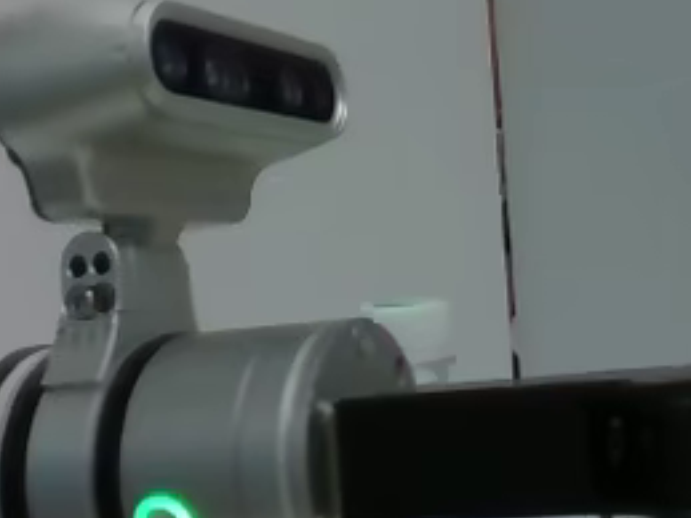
In terms of distance from the camera, does point (558,116) exceed point (52,388)?
=> Yes
What's the distance from my viewpoint to point (614,100)?
=> Looks like 882 mm.
How much deeper does point (436,121) sit in the image than point (49,423)?
=> About 603 mm.
Depth estimate for point (577,177), please.
=> Close to 922 mm.
What's the z-distance of point (665,361) from the camera?
=> Depth: 869 mm.
What is the direct line distance between point (577,177) and point (49,423)?
=> The distance is about 588 mm.
Point (52,388) to point (614,100), how far?
=> About 559 mm.
